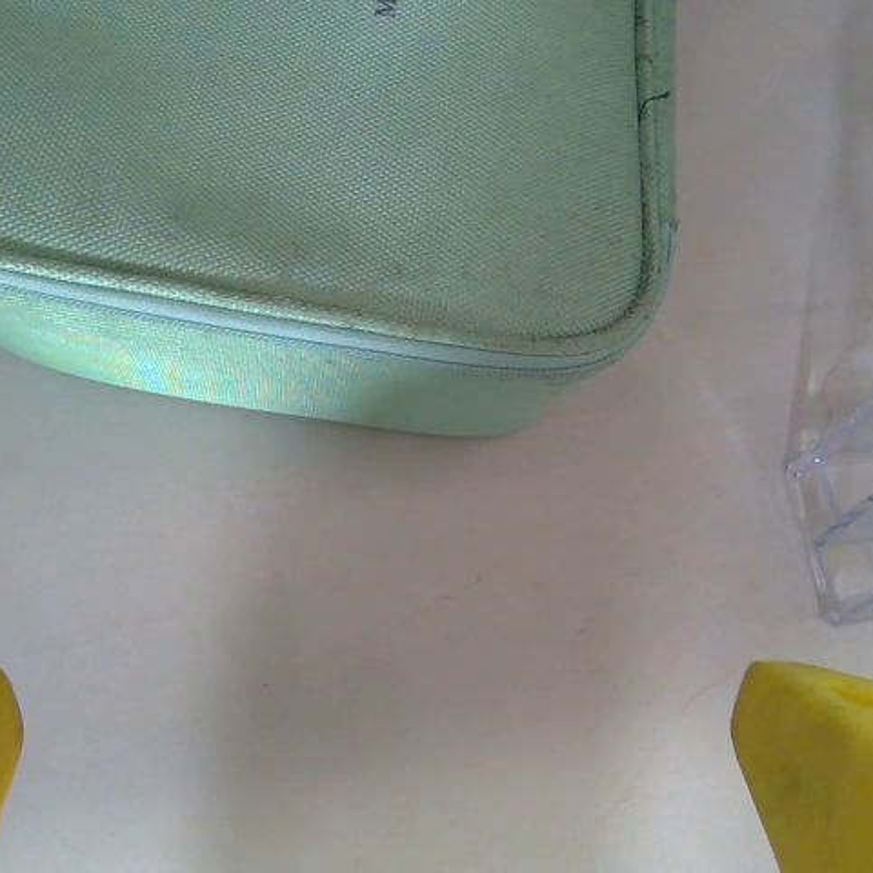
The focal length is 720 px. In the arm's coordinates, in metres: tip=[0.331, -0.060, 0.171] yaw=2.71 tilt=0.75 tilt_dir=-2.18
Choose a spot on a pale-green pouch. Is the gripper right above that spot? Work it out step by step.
Pale-green pouch: at (388, 213)
Where the gripper would land: (302, 668)
Error right in the picture ≈ 0.015 m
Error up in the picture ≈ 0.115 m
Picture right, in the arm's axes = (cos(yaw), sin(yaw)) = (cos(2.71), sin(2.71)) = (-0.908, 0.418)
Picture up, in the arm's axes = (-sin(yaw), cos(yaw)) = (-0.418, -0.908)
Move = error right · picture right + error up · picture up = 0.015 · (-0.908, 0.418) + 0.115 · (-0.418, -0.908) = (-0.062, -0.098) m
Goal = tip + move = (0.331, -0.060) + (-0.062, -0.098) = (0.269, -0.158) m
Distance to move = √((-0.062)² + (-0.098)²) = 0.116 m
Lined up (within 0.02 m)? 0.116 ≥ 0.02, so no
